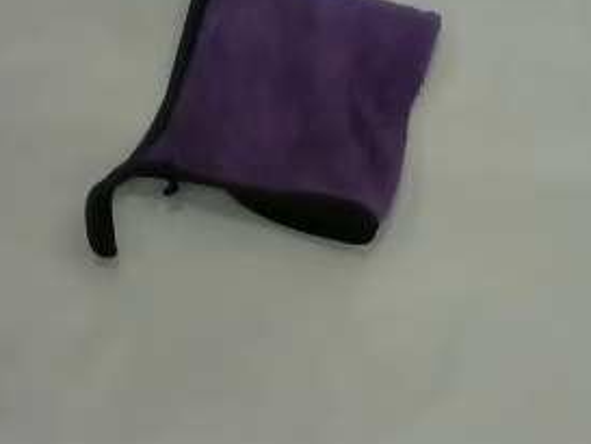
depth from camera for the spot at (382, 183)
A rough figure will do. 0.55 m
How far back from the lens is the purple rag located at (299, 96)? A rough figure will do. 0.57 m
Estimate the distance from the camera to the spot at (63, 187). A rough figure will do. 0.56 m
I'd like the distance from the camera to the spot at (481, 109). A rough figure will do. 0.58 m
